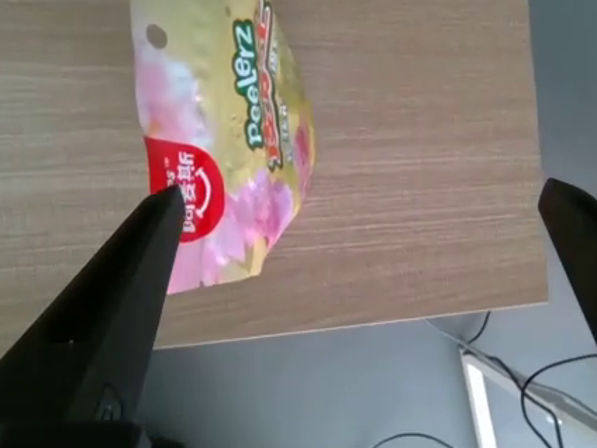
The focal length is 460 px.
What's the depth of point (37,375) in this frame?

approx. 2.8 in

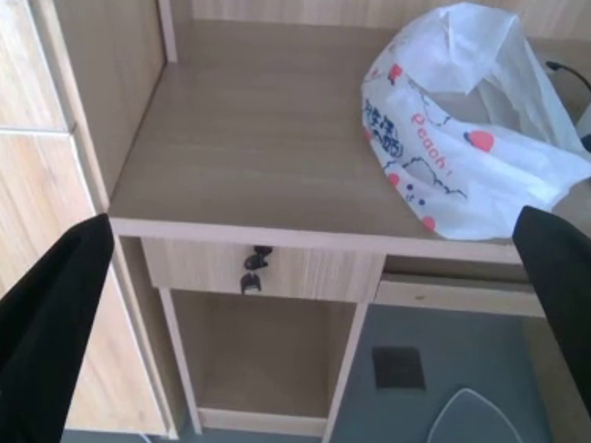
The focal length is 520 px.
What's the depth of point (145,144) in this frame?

approx. 23.0 in

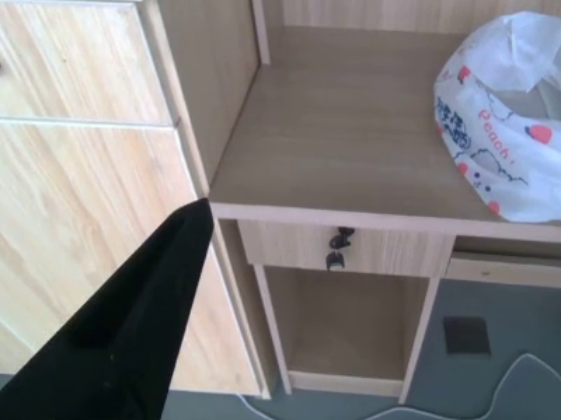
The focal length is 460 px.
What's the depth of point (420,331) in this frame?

approx. 28.3 in

